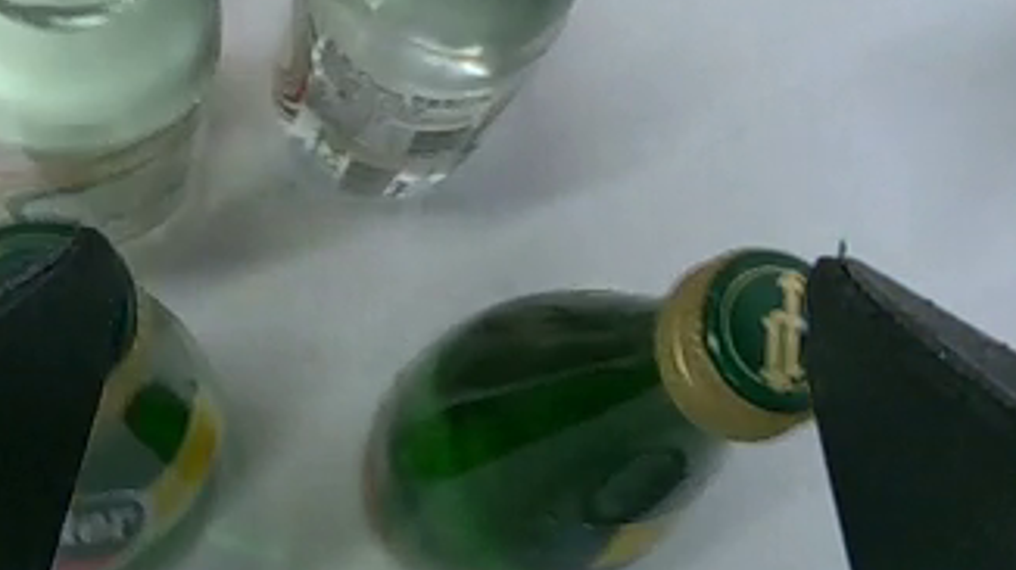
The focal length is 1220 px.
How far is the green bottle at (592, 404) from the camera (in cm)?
23.6
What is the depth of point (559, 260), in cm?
37.8
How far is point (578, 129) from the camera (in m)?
0.397
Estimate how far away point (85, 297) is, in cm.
14.2
